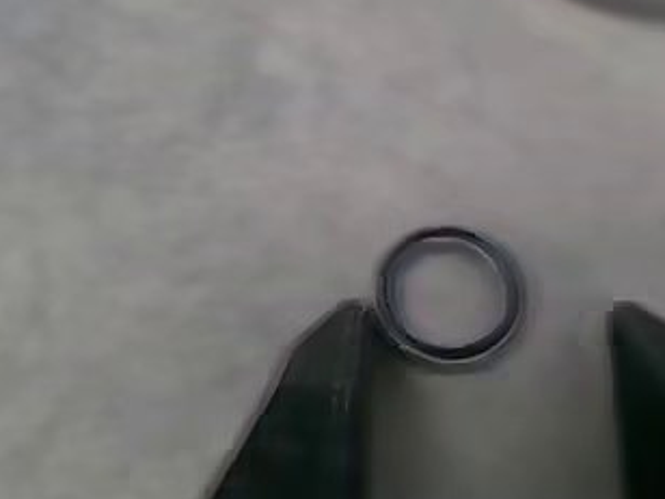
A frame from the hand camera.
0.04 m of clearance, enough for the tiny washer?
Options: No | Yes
Yes
